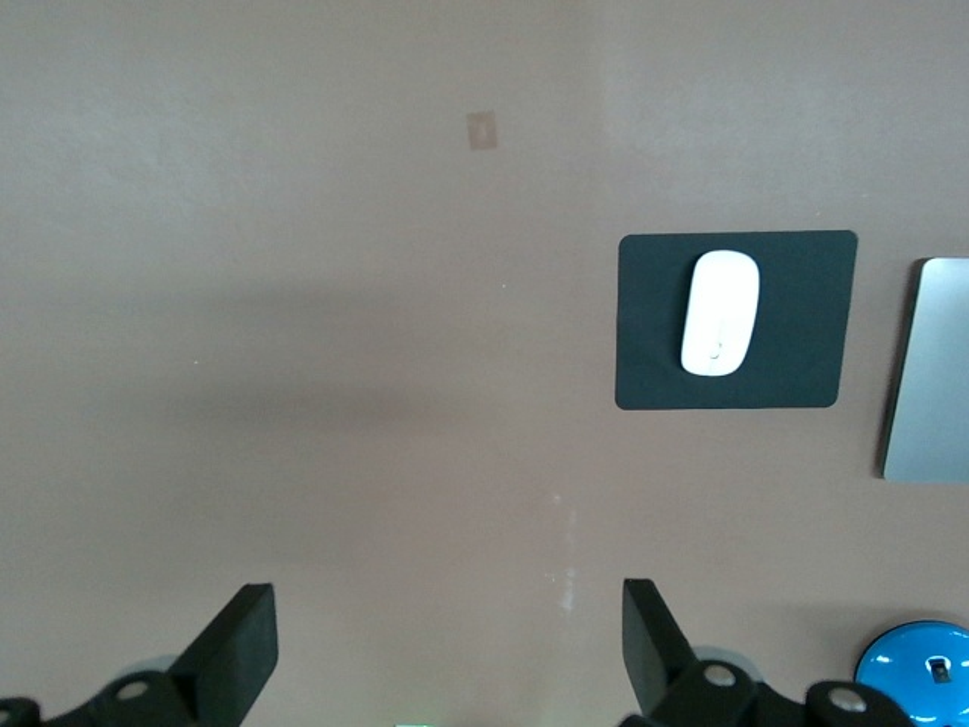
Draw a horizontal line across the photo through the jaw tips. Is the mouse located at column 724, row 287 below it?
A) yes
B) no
B) no
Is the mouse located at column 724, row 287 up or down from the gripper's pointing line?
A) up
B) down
A) up
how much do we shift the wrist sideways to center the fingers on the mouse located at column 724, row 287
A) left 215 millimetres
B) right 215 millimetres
B) right 215 millimetres
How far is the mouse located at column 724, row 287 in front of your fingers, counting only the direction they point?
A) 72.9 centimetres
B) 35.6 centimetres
B) 35.6 centimetres
